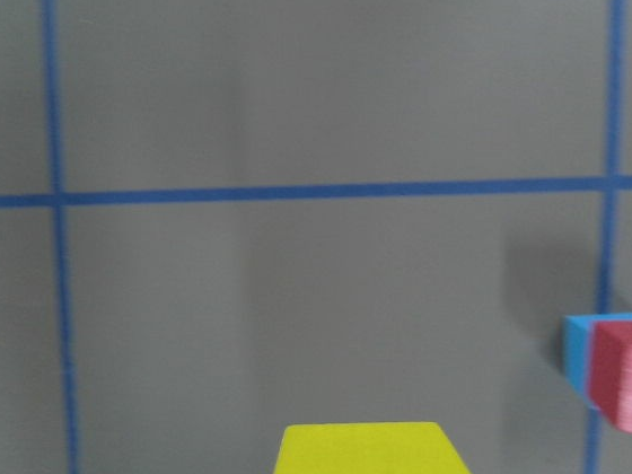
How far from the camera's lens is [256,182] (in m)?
0.358

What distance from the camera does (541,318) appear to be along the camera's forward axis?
1.148 ft

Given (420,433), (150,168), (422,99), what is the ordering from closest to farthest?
(420,433), (422,99), (150,168)

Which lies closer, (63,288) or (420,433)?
(420,433)

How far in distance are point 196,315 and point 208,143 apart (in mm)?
120

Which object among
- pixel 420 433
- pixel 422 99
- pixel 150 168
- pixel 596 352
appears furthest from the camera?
pixel 150 168

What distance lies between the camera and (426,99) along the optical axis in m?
0.341

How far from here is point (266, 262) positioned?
1.195ft

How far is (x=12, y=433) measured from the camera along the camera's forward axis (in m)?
0.397

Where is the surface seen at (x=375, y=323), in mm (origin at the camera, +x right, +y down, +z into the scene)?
(41, 60, 362)

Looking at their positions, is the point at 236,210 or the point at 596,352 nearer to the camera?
the point at 596,352

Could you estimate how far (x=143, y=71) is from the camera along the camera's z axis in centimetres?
35.7

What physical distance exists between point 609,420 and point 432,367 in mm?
112

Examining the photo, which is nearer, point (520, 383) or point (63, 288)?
point (520, 383)

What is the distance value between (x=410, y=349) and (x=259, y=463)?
13.9 cm

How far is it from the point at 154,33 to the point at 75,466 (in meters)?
0.320

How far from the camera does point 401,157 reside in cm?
34.7

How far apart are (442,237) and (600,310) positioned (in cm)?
11.7

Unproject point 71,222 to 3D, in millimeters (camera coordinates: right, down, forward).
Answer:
(-172, -10, 374)

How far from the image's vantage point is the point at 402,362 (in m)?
0.363

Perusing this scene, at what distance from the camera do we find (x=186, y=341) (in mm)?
376

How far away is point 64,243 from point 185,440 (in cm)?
16.7

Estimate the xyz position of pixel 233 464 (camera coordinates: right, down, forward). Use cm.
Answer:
(-6.1, 16.7, 38.4)
